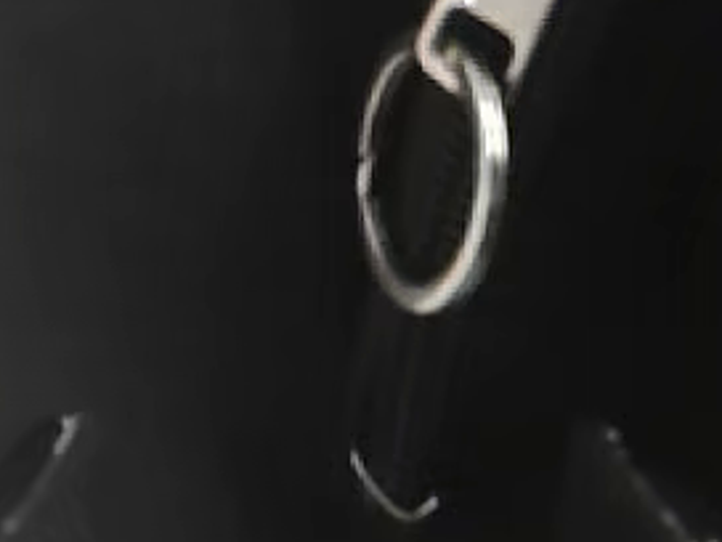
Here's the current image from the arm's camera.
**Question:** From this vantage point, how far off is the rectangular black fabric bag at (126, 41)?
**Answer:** 13.5 cm

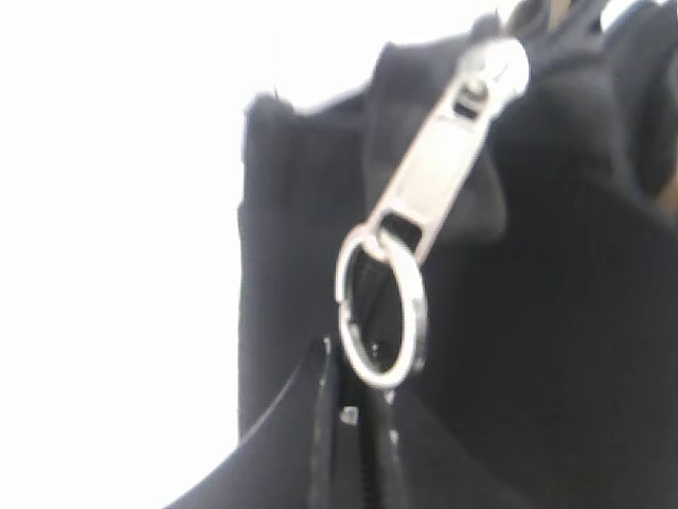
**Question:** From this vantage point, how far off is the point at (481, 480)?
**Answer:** 6.9 cm

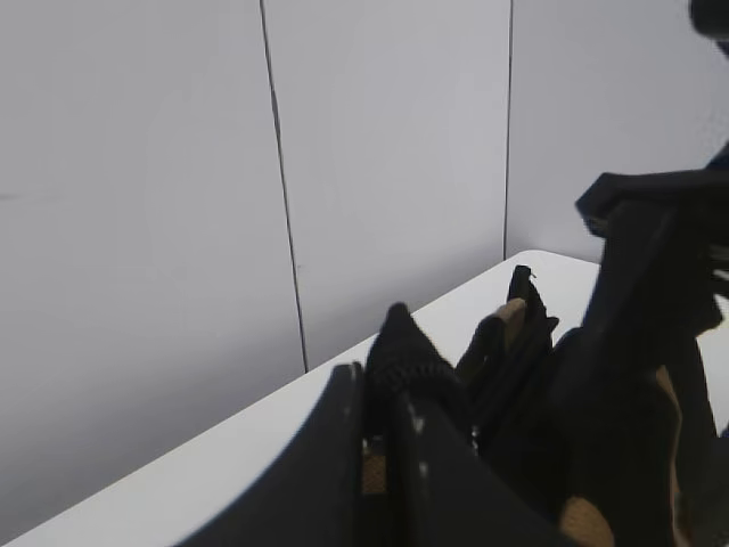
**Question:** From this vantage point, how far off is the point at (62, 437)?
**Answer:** 46.0 cm

